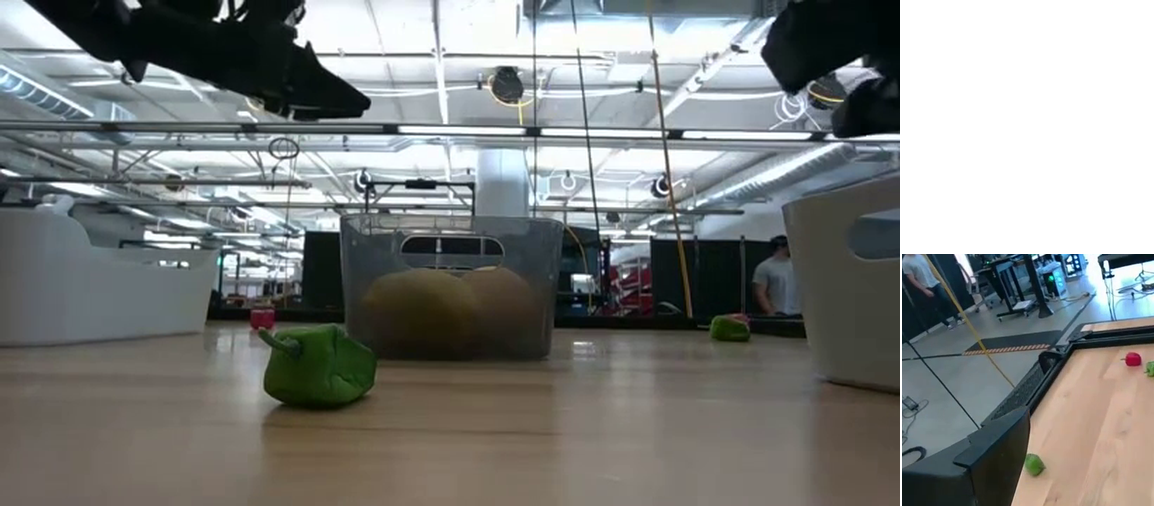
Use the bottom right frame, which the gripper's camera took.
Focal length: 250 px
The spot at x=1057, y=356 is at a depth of 0.7 m.
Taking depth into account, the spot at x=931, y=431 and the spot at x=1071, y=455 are 2.1 m apart.
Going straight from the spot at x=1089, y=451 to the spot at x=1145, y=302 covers 3.4 m.
